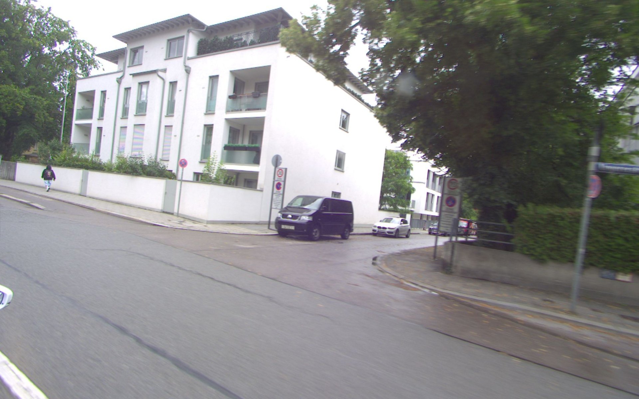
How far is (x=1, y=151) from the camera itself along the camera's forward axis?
110 ft

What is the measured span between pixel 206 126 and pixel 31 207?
946cm

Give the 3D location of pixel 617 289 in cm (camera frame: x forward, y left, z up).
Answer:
(741, -668, -176)

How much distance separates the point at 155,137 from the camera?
22360 mm

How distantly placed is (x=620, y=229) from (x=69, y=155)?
2916cm

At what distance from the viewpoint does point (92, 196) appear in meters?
19.9

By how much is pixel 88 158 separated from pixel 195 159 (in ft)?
45.0

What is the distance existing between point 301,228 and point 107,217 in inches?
319

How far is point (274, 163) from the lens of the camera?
15829 mm

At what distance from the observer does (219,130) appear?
63.7 feet

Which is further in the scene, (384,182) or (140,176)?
(384,182)

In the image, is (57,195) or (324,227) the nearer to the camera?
(324,227)

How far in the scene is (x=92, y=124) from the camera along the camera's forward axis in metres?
27.5

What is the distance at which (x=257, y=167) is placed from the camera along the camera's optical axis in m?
17.8

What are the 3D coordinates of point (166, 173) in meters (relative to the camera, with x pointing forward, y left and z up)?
(20.17, 9.45, 2.06)

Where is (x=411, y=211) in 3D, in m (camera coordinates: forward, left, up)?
(40.24, -11.05, -0.38)

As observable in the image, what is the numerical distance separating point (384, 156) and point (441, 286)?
24105mm

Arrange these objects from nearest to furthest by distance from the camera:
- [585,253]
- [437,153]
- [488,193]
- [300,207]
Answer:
[585,253] < [488,193] < [437,153] < [300,207]

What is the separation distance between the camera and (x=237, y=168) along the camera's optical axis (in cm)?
1859

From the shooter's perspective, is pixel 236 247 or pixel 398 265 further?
pixel 398 265

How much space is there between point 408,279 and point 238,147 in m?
13.3

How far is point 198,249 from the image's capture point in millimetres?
8583

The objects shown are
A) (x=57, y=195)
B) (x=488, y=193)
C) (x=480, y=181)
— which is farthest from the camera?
(x=57, y=195)
